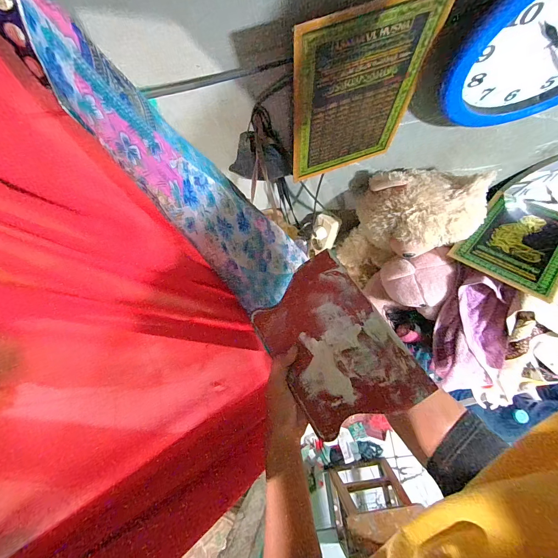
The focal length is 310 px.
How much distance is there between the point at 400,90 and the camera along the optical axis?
0.472m

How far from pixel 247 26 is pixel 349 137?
236 mm

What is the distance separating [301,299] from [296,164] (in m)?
0.276

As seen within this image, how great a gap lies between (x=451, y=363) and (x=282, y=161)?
0.615m

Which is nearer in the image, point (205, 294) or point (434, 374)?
point (205, 294)

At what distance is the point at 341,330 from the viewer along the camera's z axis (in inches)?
15.04

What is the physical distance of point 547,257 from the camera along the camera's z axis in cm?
65.5

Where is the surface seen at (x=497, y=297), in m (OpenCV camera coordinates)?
(0.465, 0.039, 0.655)

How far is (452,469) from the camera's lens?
42.9 cm

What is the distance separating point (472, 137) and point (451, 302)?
14.20 inches

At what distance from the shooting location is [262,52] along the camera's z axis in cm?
40.9

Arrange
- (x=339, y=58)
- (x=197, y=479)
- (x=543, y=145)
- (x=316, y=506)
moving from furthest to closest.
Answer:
(x=316, y=506) > (x=543, y=145) > (x=339, y=58) > (x=197, y=479)

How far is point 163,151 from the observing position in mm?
335

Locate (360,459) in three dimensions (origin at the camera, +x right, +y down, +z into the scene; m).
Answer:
(0.483, 1.077, 1.840)

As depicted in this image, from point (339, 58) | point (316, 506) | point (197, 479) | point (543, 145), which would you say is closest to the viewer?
point (197, 479)

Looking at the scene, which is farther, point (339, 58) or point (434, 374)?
point (434, 374)

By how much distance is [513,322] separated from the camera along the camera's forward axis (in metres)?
0.672

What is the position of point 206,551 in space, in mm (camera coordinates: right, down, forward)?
(-293, 1105, 1252)

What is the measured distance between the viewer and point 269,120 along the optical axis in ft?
1.651

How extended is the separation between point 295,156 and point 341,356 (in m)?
0.351

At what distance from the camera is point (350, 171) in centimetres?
68.9

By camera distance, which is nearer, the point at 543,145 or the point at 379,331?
the point at 379,331

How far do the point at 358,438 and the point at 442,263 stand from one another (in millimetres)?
1550
